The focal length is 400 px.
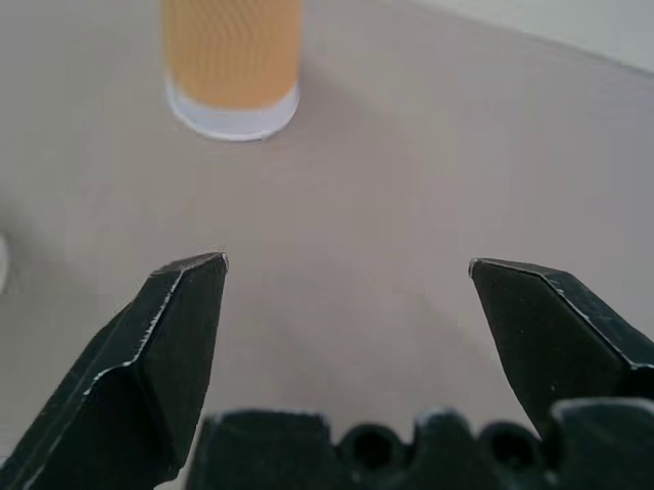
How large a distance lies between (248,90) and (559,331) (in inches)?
6.48

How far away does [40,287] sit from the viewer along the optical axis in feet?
0.481

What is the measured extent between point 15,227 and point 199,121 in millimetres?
91

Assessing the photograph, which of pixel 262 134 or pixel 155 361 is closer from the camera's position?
pixel 155 361

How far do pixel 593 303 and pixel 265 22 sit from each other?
0.158m

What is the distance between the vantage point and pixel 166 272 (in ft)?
0.247

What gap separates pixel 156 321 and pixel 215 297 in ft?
0.091

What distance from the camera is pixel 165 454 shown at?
0.065m

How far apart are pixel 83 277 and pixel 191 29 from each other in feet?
0.351

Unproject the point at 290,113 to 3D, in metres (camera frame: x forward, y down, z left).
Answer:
(0.220, -0.070, 0.017)

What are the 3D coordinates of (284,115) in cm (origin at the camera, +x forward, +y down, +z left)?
(21.5, -6.7, 2.0)

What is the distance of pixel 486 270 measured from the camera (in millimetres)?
95

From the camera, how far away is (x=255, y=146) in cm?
20.6

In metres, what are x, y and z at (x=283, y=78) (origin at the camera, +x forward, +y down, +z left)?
(0.197, -0.080, 0.018)

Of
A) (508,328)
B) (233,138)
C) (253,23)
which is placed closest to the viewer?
(508,328)

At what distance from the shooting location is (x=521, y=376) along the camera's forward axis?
0.081 m

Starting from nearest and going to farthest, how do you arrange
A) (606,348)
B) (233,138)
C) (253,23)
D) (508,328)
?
(606,348), (508,328), (253,23), (233,138)

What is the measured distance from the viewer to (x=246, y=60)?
17.6 centimetres

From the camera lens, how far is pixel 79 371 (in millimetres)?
57

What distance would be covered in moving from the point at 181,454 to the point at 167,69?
0.209 meters

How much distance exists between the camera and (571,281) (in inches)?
2.89

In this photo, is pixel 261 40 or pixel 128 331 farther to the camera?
pixel 261 40

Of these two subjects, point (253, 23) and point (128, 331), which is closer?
point (128, 331)
